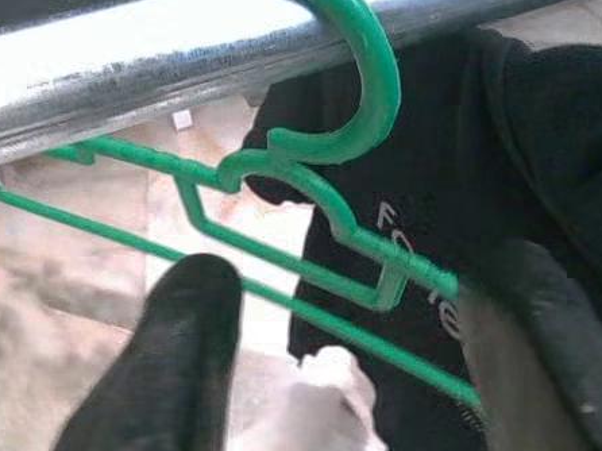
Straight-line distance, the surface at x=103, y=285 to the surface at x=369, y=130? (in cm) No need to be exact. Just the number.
96
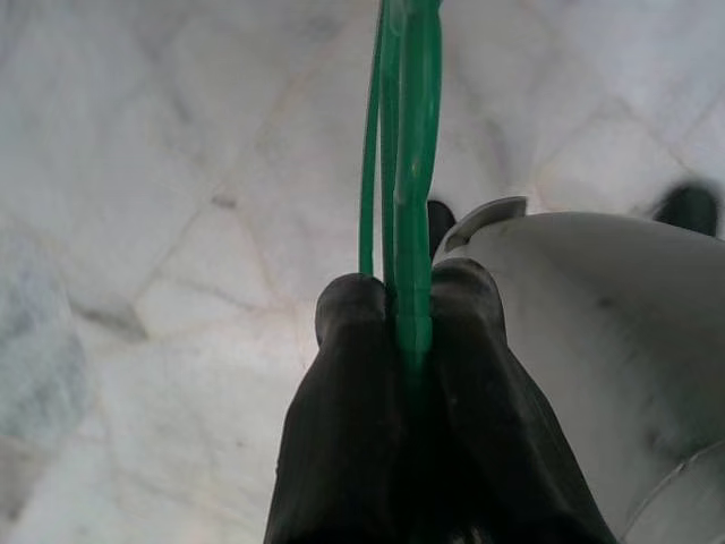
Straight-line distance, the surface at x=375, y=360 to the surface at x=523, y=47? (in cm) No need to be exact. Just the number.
58
